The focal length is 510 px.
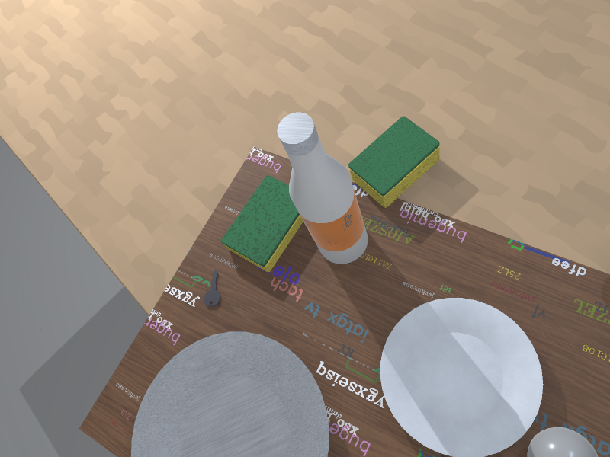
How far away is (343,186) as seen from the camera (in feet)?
1.525

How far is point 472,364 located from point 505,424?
0.062 meters

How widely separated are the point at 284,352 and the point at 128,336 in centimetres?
119.6

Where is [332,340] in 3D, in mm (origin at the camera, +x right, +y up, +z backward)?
(31, -124, -558)

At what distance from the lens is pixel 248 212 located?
619 millimetres

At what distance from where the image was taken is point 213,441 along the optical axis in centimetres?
54.0

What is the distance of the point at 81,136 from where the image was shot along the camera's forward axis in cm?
77.5

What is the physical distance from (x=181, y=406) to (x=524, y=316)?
379mm

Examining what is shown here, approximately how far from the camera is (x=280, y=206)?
0.613m

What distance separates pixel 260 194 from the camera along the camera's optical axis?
62.6cm

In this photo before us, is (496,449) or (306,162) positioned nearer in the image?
(306,162)

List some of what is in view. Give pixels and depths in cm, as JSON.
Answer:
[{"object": "sponge", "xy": [264, 225], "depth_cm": 60.7}, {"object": "plate", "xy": [461, 378], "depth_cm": 50.9}, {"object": "key", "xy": [213, 293], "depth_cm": 61.2}, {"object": "bottle", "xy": [322, 192], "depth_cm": 45.3}]

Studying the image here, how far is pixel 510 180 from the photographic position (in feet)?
1.927

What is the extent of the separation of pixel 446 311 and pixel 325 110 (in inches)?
12.51

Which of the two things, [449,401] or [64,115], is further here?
[64,115]

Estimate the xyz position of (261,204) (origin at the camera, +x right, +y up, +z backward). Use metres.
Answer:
(-0.054, 0.029, -0.620)

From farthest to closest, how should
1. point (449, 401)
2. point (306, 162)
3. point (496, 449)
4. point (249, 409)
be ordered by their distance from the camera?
point (249, 409)
point (449, 401)
point (496, 449)
point (306, 162)

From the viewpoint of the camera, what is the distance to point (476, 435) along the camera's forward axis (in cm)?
47.9
